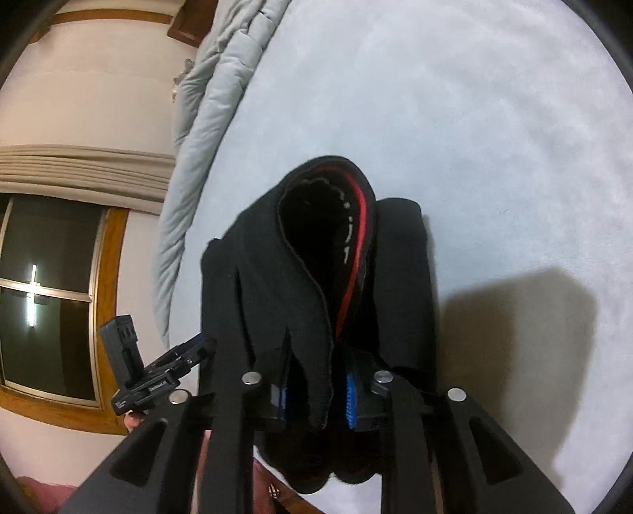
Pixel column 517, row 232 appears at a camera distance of 0.09 metres.
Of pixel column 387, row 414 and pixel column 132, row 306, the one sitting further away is pixel column 132, row 306.
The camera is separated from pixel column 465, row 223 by 0.11 metres.
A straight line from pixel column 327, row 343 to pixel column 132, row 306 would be 1.42 metres long.
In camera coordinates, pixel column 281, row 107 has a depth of 0.34 metres.
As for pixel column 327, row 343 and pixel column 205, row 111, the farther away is pixel column 205, row 111.
